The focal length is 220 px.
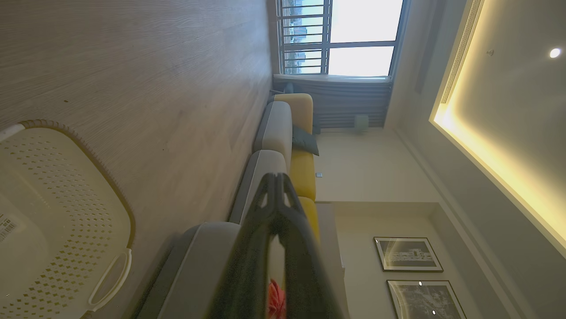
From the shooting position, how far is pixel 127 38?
0.611 m

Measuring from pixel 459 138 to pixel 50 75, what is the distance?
4.137 meters

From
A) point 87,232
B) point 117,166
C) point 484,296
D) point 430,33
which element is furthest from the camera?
point 430,33

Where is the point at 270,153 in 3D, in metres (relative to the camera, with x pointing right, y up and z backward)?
(-0.093, -0.009, -2.006)

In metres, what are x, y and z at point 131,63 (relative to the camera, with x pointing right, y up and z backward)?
(-0.443, 0.263, -0.627)

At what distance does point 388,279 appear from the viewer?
8.085ft

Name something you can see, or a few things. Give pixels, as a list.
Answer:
- white handle (110, 283)

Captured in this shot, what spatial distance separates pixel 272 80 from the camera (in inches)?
148.04

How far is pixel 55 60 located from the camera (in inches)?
16.54

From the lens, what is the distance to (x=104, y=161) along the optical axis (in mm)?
539

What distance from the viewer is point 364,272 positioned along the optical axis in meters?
2.523

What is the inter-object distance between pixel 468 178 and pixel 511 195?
2.184 feet

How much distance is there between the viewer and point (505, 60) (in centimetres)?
247.9

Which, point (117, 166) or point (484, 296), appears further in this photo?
point (484, 296)

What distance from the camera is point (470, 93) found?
9.876 feet

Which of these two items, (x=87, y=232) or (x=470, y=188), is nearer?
(x=87, y=232)

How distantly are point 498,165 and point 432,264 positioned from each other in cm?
148.8

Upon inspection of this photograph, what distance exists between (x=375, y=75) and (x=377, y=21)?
3.216 ft
